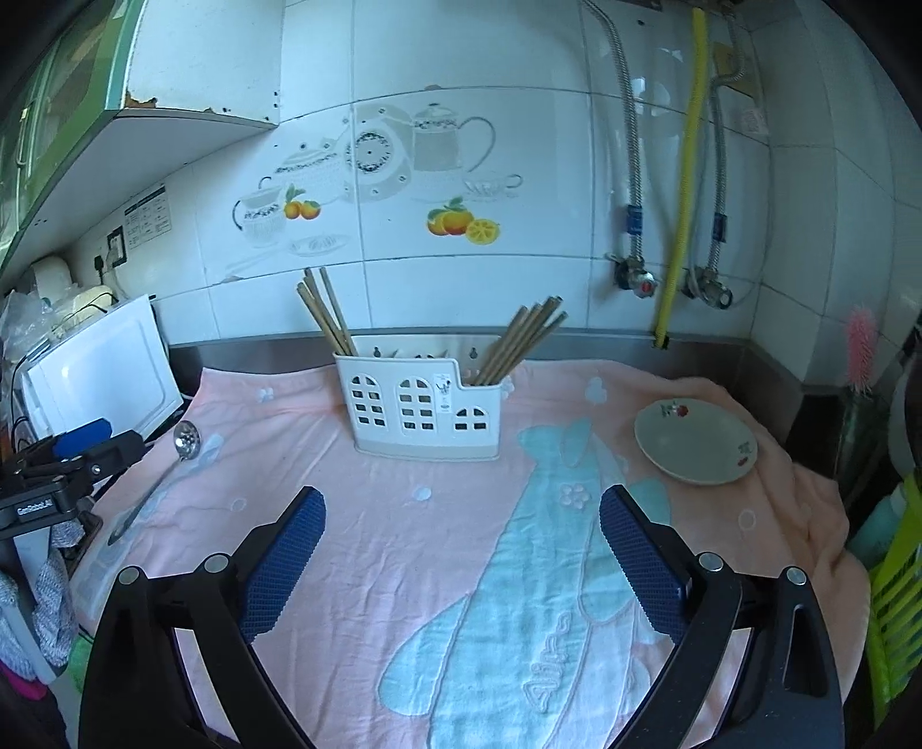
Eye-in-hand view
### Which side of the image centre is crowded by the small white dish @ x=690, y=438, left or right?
Right.

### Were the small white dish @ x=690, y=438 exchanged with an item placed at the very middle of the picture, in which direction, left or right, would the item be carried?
Right.

